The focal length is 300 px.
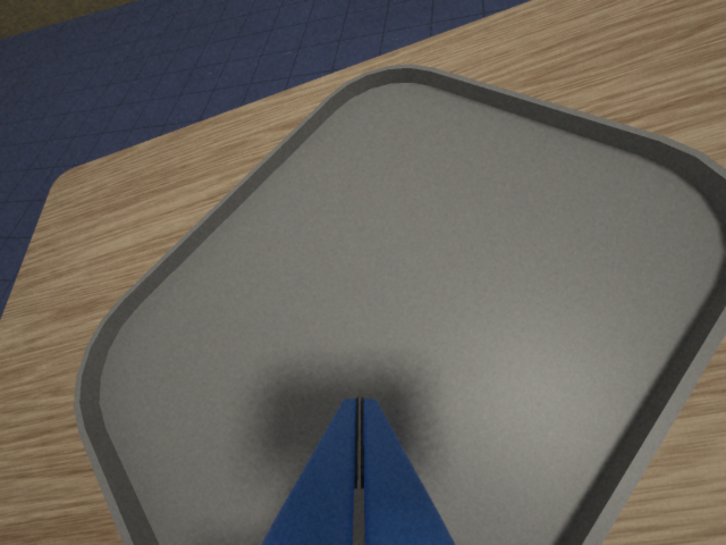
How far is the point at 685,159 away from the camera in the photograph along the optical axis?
12.9 cm

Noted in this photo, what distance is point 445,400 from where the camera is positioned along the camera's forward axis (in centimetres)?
12.0

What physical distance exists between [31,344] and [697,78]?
409mm

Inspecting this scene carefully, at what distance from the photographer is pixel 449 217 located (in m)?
0.152

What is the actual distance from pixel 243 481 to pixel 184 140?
243 millimetres

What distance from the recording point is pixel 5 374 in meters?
0.186

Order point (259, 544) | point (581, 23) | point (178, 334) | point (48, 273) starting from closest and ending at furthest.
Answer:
point (259, 544) < point (178, 334) < point (581, 23) < point (48, 273)

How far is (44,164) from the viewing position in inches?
11.13

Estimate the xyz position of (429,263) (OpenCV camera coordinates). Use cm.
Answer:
(3.2, -0.4, 14.5)

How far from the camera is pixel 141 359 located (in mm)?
162

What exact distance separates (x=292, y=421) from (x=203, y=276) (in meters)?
0.099

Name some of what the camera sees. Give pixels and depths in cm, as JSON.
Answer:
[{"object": "tray", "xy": [422, 301], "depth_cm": 13.8}]

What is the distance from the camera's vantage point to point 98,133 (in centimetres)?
28.2

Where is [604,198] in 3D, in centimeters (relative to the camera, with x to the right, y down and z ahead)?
(11.0, -3.4, 13.7)

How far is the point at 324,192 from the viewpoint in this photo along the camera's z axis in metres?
0.179

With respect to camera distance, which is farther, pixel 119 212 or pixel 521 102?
pixel 119 212

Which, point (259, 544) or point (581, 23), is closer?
point (259, 544)

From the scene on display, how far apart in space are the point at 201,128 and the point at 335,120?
118mm
